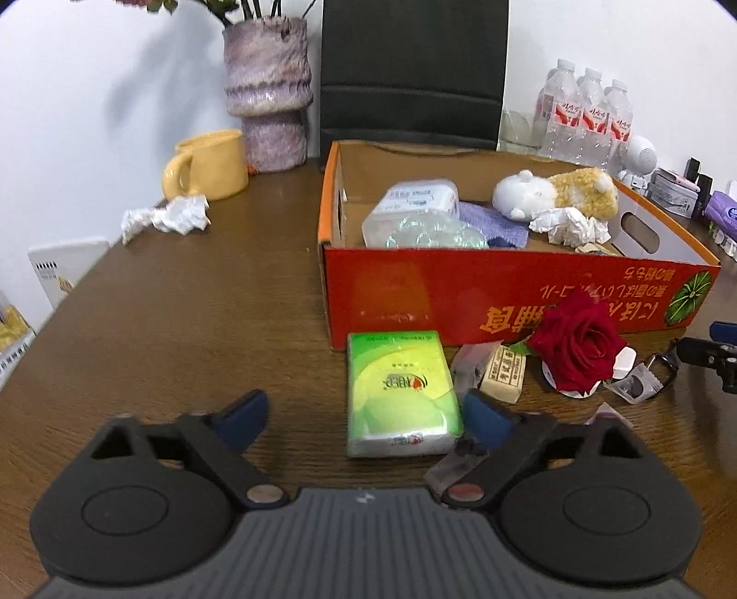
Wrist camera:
Point to the purple vase, then give the depth in metres. Answer: <267, 92>, 0.388 m
Locate a small wrapped block with one point. Answer: <505, 373>
From the camera, how far is point <512, 50>? Tell me briefly. Answer: 0.425 m.
At which pixel can you see the green tissue pack, and how far away, in metres? Answer: <401, 396>, 0.152 m
